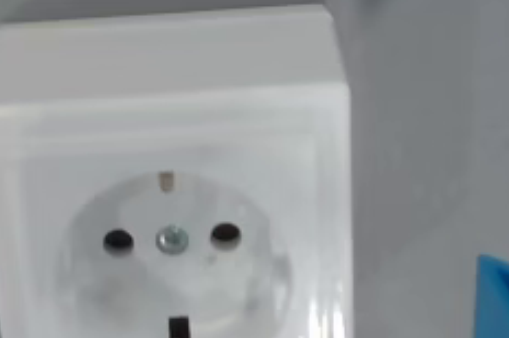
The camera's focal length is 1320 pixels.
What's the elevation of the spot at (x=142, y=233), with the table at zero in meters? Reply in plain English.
Its height is 0.032 metres.
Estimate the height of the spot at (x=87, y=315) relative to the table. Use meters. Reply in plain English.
It's 0.043 metres up.
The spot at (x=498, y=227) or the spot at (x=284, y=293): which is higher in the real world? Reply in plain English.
The spot at (x=284, y=293) is higher.
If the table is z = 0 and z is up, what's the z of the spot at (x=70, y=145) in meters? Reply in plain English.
Its height is 0.047 metres.
